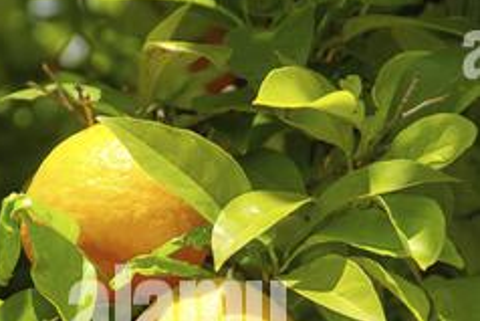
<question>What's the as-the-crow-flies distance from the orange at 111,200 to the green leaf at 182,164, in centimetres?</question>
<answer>A straight line from the orange at 111,200 to the green leaf at 182,164 would be 3 cm long.</answer>
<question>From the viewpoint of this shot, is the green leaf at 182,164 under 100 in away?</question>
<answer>yes</answer>
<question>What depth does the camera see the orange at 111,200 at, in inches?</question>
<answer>The orange at 111,200 sits 45 in from the camera.</answer>
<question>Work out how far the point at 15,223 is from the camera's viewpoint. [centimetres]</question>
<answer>From the viewpoint of this photo, the point at 15,223 is 114 cm away.</answer>
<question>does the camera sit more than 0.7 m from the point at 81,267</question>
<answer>yes</answer>
